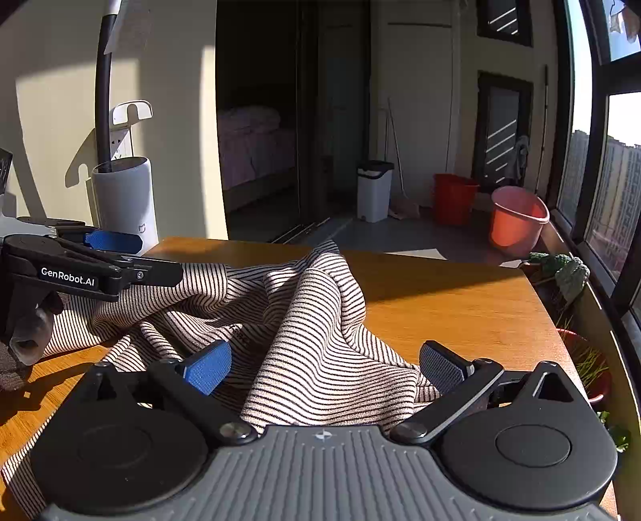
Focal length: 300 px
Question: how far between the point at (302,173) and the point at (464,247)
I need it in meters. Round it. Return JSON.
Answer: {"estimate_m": 1.04}

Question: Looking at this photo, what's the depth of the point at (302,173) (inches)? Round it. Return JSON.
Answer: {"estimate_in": 63}

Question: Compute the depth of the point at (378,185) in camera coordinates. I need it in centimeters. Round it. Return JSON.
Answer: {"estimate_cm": 182}

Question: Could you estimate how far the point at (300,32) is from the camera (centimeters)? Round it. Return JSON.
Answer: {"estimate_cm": 116}

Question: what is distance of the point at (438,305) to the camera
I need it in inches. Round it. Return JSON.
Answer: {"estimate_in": 13}

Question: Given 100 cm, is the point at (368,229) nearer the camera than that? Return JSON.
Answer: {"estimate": false}

